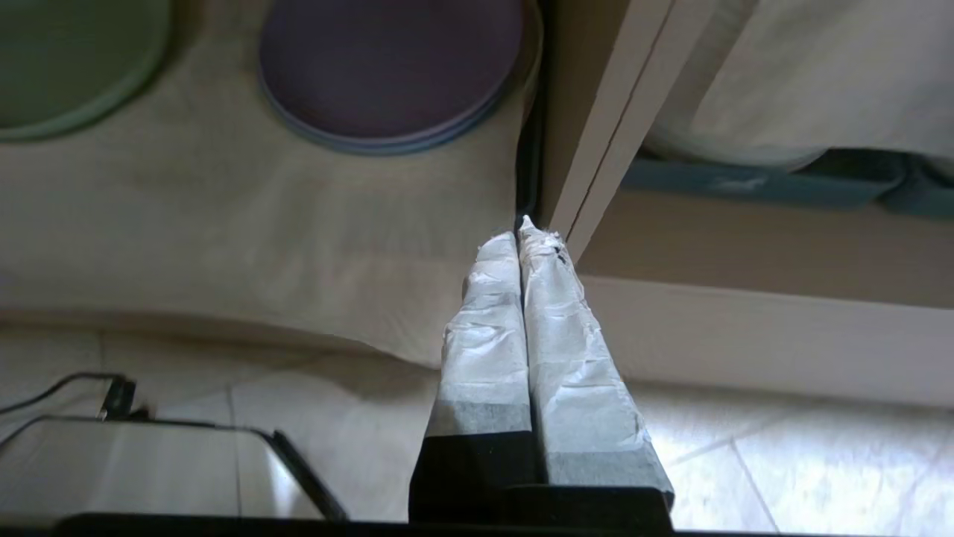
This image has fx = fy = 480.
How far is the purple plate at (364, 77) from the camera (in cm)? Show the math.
Real size ≈ 16.9 cm
Opposite edges: (261, 77), (507, 77)
Size in the image = 507 - 261 = 246 px
Distance = focal length * real size / size in the image = 480 * 16.9 / 246 = 33.0 cm
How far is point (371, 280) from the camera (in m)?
0.366
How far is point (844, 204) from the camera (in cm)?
38.0
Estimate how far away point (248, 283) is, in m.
0.374
